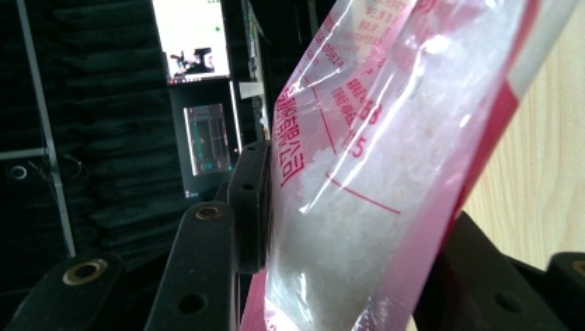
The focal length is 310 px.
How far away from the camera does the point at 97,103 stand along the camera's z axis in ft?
7.356

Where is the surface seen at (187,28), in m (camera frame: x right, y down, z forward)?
(-0.568, -0.739, 1.634)

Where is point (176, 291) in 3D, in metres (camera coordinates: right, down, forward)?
(-0.020, 0.022, 0.052)

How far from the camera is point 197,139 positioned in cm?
181.5

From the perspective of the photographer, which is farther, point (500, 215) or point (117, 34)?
point (117, 34)

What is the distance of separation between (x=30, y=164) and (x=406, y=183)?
301.9cm

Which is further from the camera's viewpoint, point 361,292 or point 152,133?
point 152,133

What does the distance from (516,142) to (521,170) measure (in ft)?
0.075

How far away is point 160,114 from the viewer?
225.9cm

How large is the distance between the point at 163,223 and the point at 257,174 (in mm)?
2539

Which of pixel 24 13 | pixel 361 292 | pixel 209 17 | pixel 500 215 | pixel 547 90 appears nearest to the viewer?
pixel 361 292

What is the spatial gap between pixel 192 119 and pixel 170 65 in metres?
0.321

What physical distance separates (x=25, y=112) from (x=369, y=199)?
9.792ft

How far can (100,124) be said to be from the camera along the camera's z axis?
89.16 inches

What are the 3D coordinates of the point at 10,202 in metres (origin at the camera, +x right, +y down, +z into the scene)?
(-2.194, 0.289, 2.332)

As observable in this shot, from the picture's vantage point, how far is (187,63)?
167.6 centimetres

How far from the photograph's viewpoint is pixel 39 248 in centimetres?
239.7

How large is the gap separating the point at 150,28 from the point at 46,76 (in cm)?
85.0

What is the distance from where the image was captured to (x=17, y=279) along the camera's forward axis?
2420mm

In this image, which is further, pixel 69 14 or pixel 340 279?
pixel 69 14

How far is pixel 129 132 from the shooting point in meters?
2.277

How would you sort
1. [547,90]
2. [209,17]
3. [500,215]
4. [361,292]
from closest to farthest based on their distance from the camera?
[361,292], [547,90], [500,215], [209,17]

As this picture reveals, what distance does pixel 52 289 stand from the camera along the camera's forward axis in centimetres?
5.2
